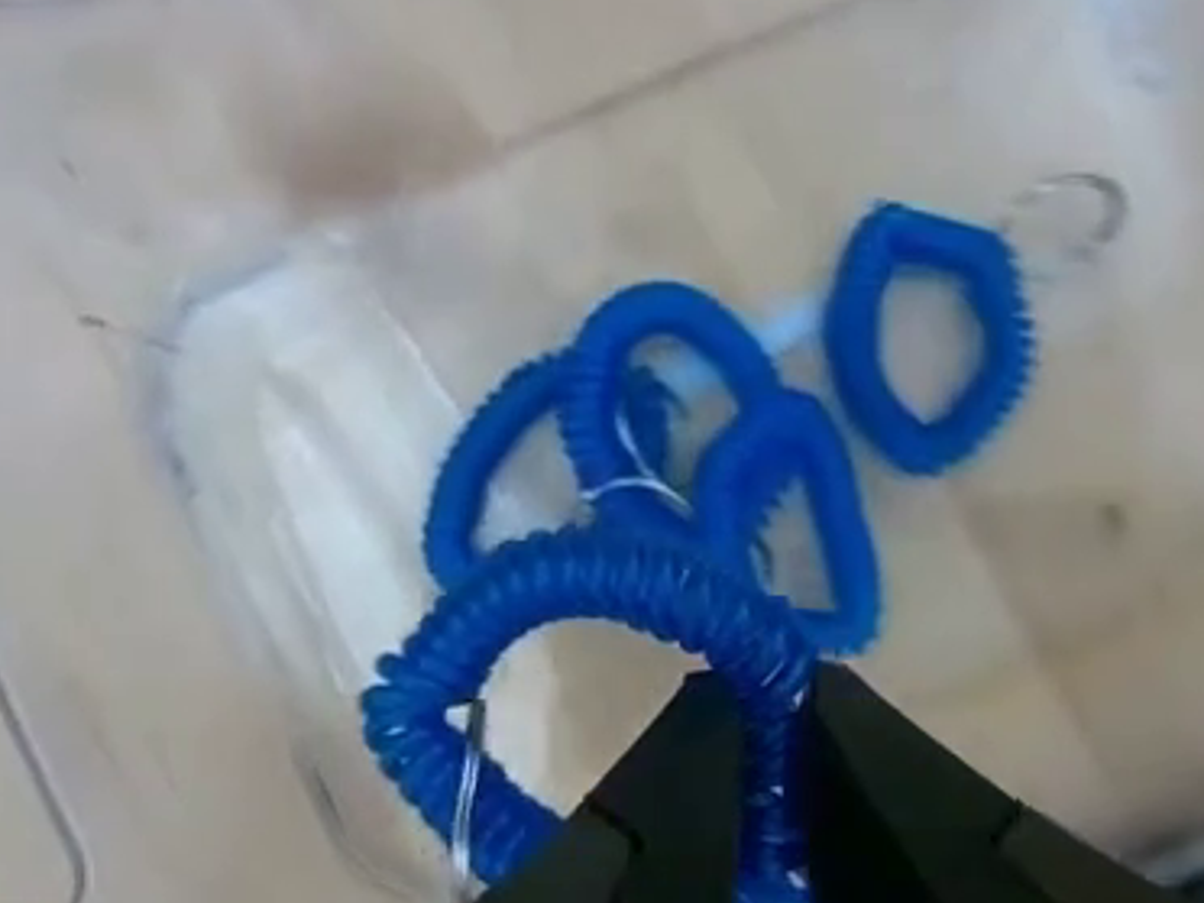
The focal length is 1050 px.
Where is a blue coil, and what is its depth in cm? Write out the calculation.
Pixel: (904, 237)
Edges: (893, 461), (961, 225)
Span in the image = sqrt((961 - 893)^2 + (461 - 225)^2) = 246 px
Real span: about 5.0 cm
Depth = focal length * real span / span in the image = 1050 * 5.0 / 246 = 21.3 cm
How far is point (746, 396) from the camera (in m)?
0.216
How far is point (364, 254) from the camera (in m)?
0.225
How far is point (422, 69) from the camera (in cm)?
22.4
